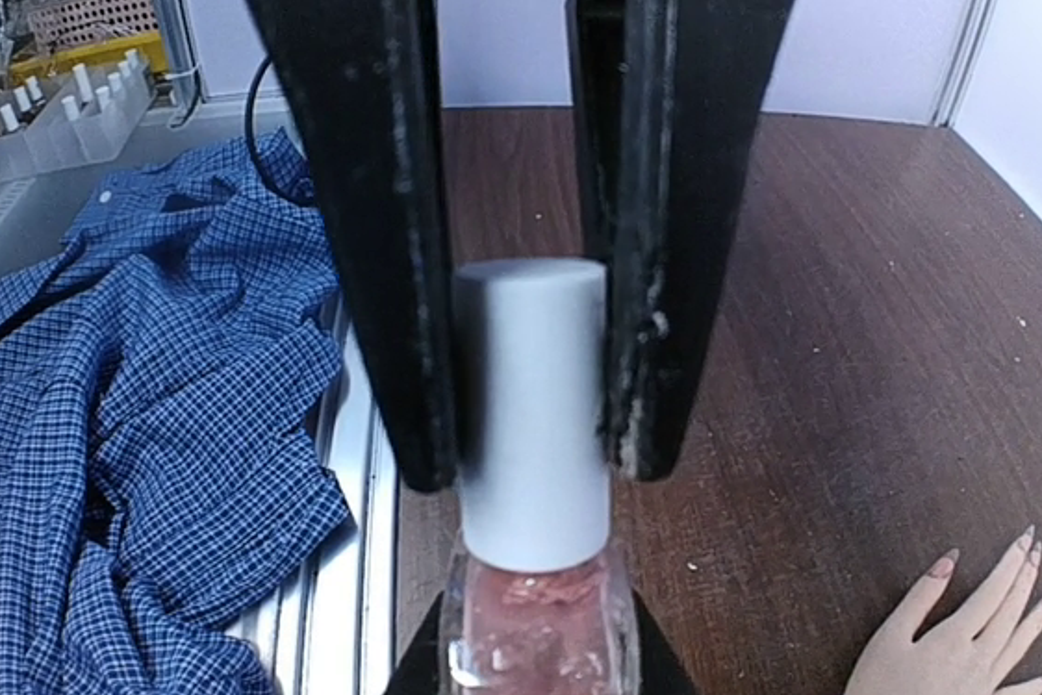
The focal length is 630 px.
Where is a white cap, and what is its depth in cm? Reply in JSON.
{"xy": [536, 482], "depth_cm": 5.6}
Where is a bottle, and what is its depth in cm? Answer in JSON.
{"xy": [540, 649], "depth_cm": 5.5}
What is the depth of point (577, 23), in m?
0.087
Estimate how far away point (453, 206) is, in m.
0.531
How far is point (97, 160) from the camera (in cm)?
57.9
